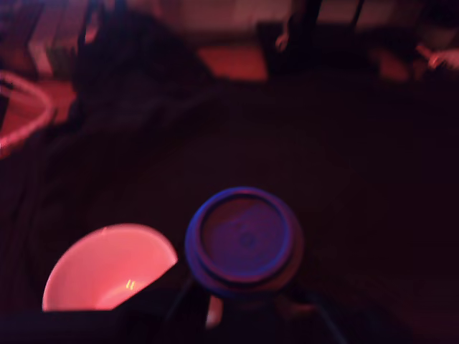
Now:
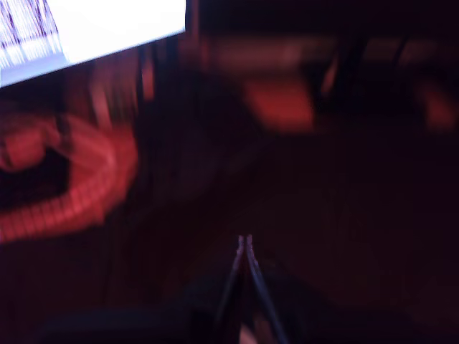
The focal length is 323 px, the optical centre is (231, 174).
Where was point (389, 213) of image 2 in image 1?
[337, 155]
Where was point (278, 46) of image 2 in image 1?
[232, 3]
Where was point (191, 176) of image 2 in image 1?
[126, 116]
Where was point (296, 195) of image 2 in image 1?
[242, 139]
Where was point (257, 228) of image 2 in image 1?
[198, 170]
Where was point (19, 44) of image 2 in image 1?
out of view
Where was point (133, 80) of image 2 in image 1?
[75, 29]
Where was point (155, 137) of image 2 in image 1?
[95, 84]
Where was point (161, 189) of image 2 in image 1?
[91, 126]
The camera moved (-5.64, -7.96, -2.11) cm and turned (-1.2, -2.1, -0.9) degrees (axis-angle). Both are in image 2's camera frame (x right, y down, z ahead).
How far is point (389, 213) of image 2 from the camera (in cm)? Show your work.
Same point in image 1: (337, 155)
Lens distortion: small
Corrected for the turn = (337, 155) rotated by (1.2, 2.1, 0.9) degrees = (351, 150)
Disparity in y = 150 - 213 = -63 px
Pixels from centre = 150 - 174 = -24 px
Depth = (focal length * move down - pixels from centre * move ahead) / disparity = (323 * (-7.96) - (-24) * (-2.11)) / (-63) = (-2571.08 - 50.64) / (-63) = -2621.72 / (-63) = 41.6 cm
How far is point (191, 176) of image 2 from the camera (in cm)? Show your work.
Same point in image 1: (126, 116)
Lens distortion: small
Corrected for the turn = (126, 116) rotated by (1.2, 2.1, 0.9) degrees = (140, 108)
Disparity in y = 108 - 176 = -68 px
Pixels from centre = 108 - 174 = -66 px
Depth = (focal length * move down - pixels from centre * move ahead) / disparity = (323 * (-7.96) - (-66) * (-2.11)) / (-68) = (-2571.08 - 139.26) / (-68) = -2710.34 / (-68) = 39.9 cm
